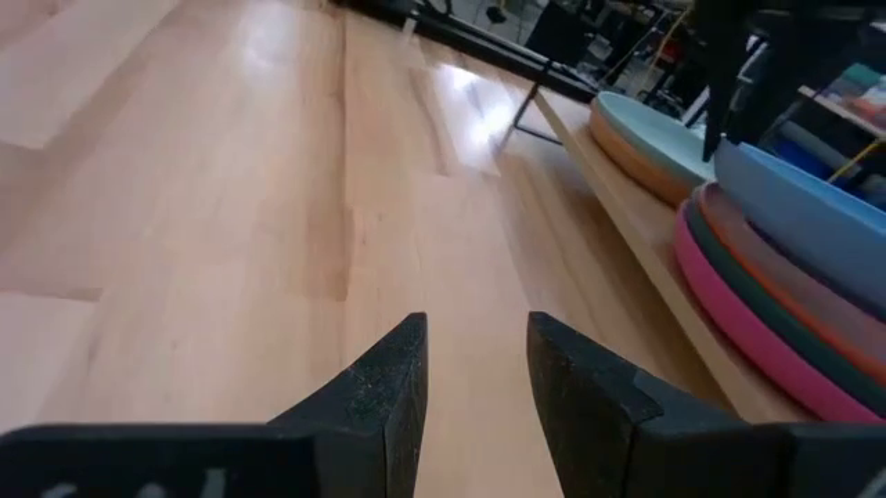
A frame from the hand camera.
The magenta plate at (742, 325) — how far ahead of the fingertips along the approach axis in mm? Return JSON. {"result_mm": 99}
Quick one: is the magenta plate at (742, 325) leftward of the tool tip? Return JSON. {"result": false}
